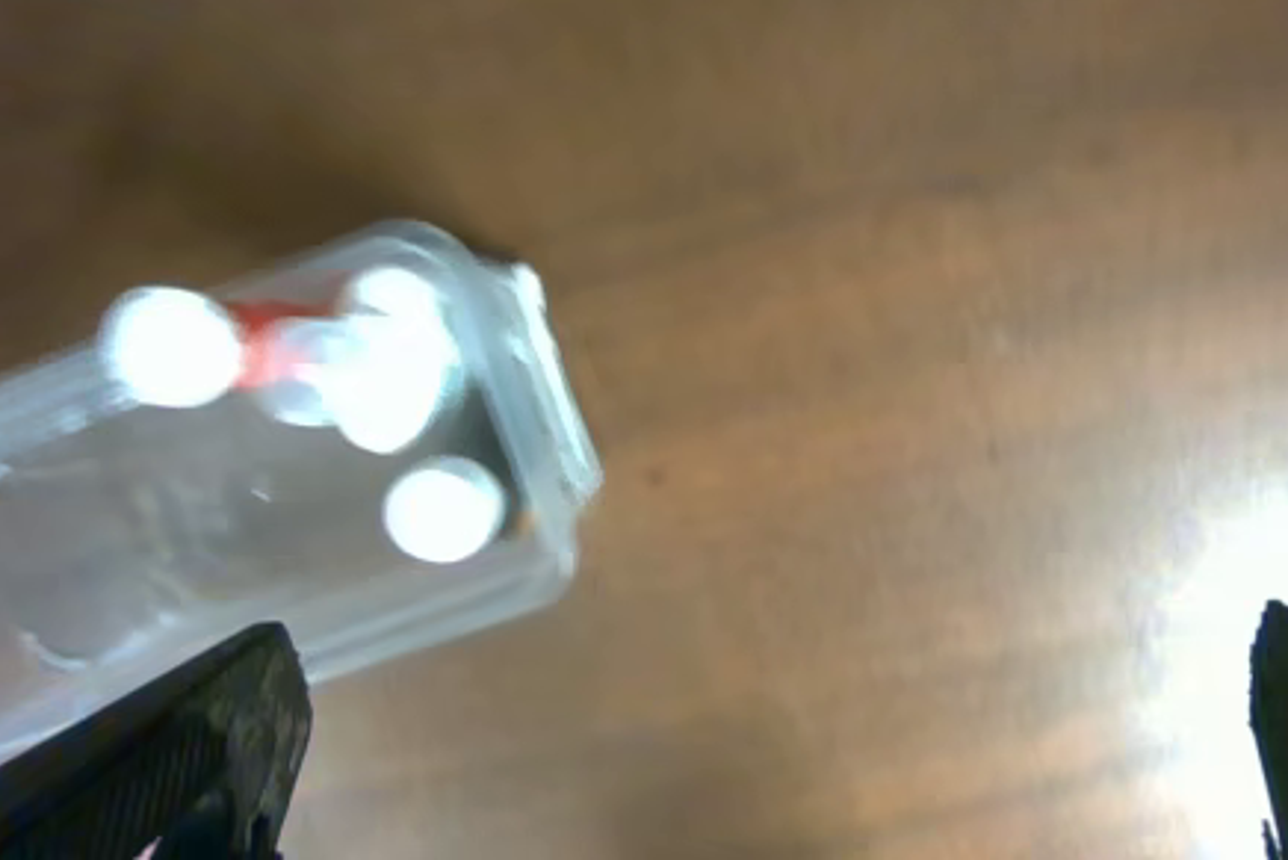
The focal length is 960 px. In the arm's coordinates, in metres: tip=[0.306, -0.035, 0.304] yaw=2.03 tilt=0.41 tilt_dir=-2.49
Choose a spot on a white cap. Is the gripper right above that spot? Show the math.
White cap: at (447, 495)
Spot straight below the gripper: (803, 390)
Offset right in the image ≈ -0.108 m
Offset up in the image ≈ -0.024 m
Image right, in the arm's axes = (cos(yaw), sin(yaw)) = (cos(2.03), sin(2.03)) = (-0.443, 0.896)
Image up, in the arm's axes = (-sin(yaw), cos(yaw)) = (-0.896, -0.443)
Move = offset right × image right + offset up × image up = -0.108 × (-0.443, 0.896) + (-0.024) × (-0.896, -0.443) = (0.069, -0.086) m
Target = tip + move = (0.306, -0.035) + (0.069, -0.086) = (0.375, -0.121) m
Length of the move = √(0.069² + (-0.086)²) = 0.110 m
Lined up (within 0.02 m)? 0.110 ≥ 0.02, so no
